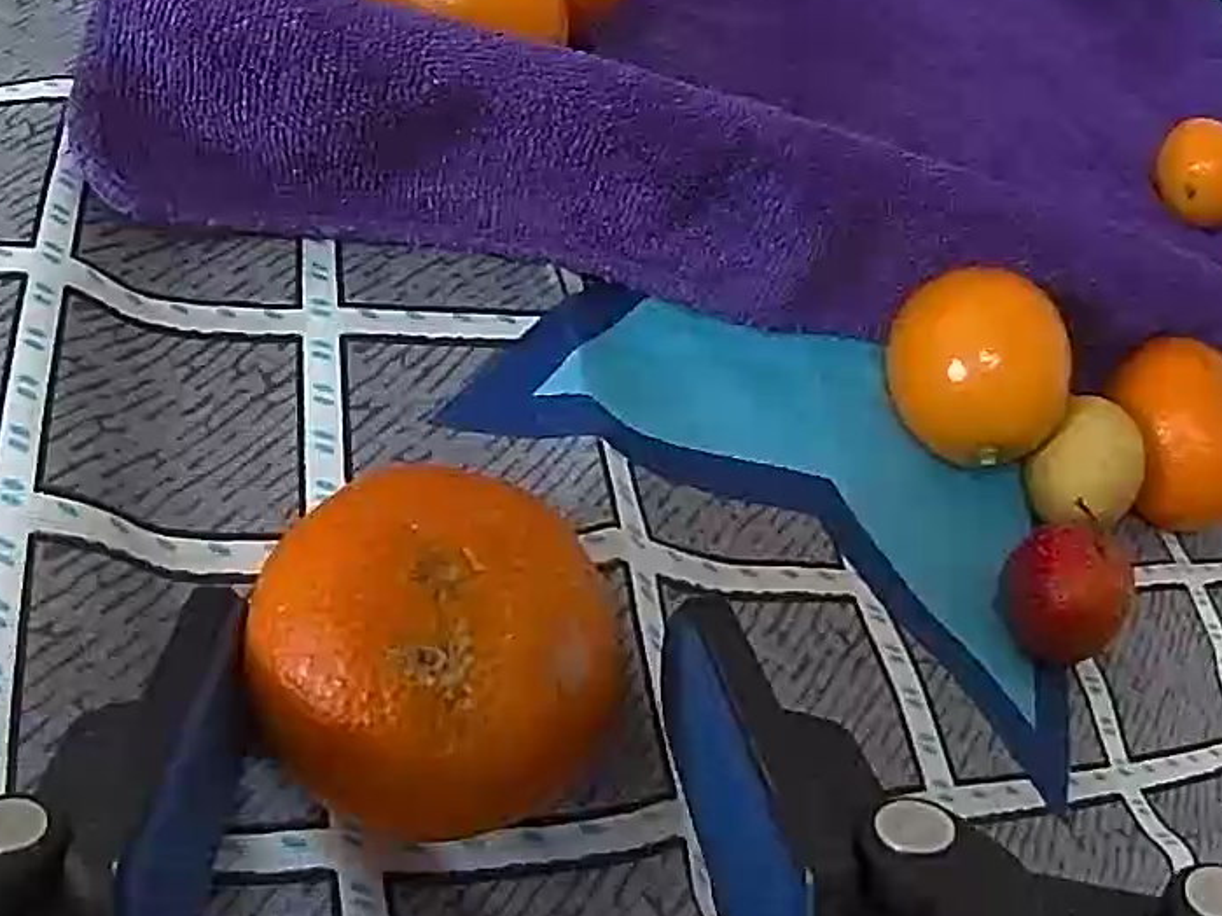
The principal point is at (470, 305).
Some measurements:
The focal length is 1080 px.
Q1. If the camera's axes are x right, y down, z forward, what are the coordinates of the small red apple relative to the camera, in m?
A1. (0.093, 0.036, 0.145)

